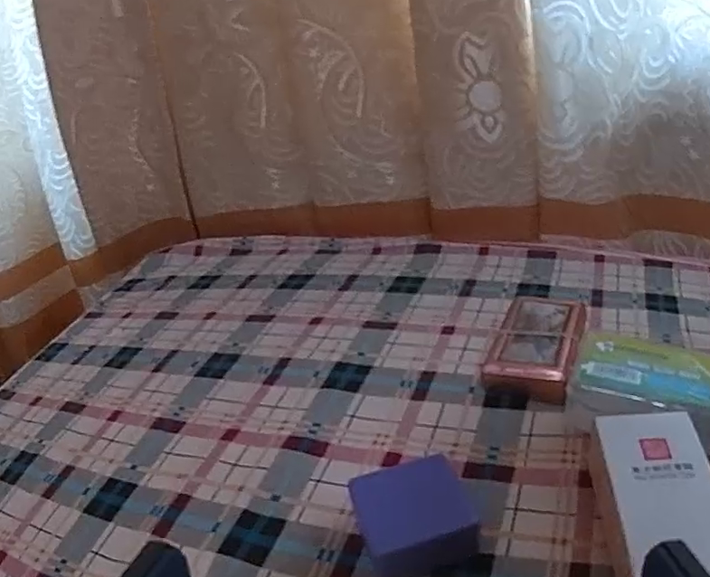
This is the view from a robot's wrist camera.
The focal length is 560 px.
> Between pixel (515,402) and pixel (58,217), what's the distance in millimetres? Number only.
485
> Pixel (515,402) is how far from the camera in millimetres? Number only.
249
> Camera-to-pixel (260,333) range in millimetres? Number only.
346
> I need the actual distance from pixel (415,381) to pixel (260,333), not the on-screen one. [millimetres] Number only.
116
